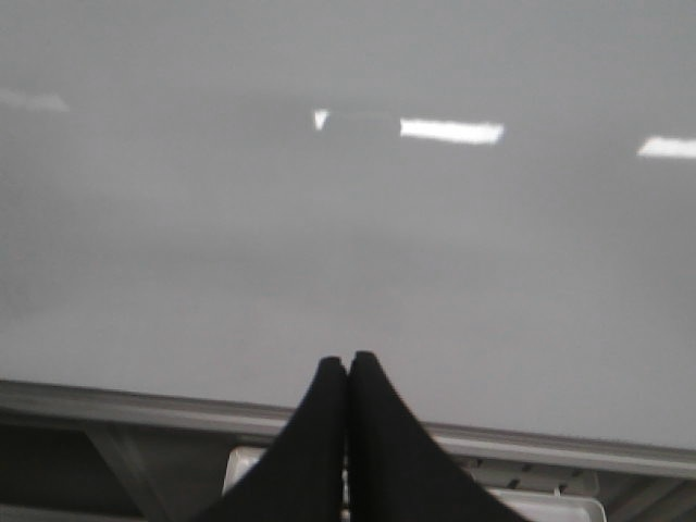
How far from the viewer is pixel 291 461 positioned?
74mm

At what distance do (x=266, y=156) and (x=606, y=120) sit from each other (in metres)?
0.172

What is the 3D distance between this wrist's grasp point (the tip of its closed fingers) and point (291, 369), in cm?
19.6

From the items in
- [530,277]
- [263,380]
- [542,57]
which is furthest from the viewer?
[263,380]

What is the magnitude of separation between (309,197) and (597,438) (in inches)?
8.53

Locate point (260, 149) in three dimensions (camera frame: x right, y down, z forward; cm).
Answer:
(-4.7, -5.2, 27.6)

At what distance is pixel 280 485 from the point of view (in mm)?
68

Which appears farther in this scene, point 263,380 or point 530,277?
point 263,380

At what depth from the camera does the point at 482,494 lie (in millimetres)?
67

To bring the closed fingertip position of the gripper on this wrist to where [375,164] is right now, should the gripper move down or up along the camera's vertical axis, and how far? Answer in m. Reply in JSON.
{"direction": "up", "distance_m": 0.076}

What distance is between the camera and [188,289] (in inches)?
11.67

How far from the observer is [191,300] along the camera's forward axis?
0.298 metres

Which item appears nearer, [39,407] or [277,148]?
[277,148]

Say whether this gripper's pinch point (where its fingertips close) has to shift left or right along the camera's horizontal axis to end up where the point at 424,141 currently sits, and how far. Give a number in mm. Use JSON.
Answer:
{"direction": "right", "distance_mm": 36}

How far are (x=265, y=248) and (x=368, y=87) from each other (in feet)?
0.328

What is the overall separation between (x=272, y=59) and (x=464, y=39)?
0.095 meters

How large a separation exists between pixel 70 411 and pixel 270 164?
0.188 m

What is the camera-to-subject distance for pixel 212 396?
0.313 m

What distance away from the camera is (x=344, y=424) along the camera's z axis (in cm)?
8.6

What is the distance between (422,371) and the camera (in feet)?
1.000

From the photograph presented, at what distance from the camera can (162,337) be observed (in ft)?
0.998

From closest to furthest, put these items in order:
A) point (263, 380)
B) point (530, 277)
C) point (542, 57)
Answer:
1. point (542, 57)
2. point (530, 277)
3. point (263, 380)

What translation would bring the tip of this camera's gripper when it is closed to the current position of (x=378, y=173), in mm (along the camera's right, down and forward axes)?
(13, -72, 160)

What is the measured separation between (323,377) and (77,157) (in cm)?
23.7

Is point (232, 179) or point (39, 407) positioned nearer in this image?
point (232, 179)

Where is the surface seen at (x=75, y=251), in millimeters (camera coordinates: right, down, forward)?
(-151, 1, 293)

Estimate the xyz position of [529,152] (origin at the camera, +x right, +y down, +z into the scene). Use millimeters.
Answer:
(90, -49, 272)
